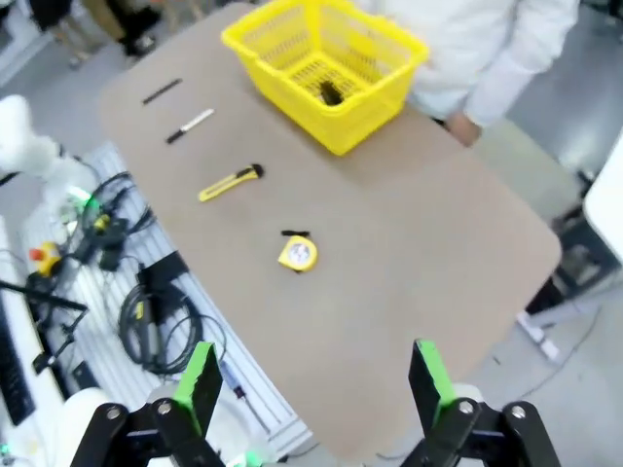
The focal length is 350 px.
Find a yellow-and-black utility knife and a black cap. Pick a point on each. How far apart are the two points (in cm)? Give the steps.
Yellow-and-black utility knife: at (230, 181), depth ≈ 70.5 cm
Black cap: at (190, 125), depth ≈ 78.1 cm
Offset across the image ≈ 19.6 cm
Depth offset = 78.1 − 70.5 = 7.6 cm
Total distance = √(offset across the image² + depth offset²) = √(19.6² + 7.6²) = 21.0 cm
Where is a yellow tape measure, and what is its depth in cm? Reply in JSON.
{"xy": [297, 253], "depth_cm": 62.2}
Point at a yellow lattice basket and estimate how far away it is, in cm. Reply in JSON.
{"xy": [327, 68], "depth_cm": 79.0}
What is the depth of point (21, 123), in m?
0.591
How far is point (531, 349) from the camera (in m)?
1.363
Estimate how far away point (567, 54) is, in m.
1.937
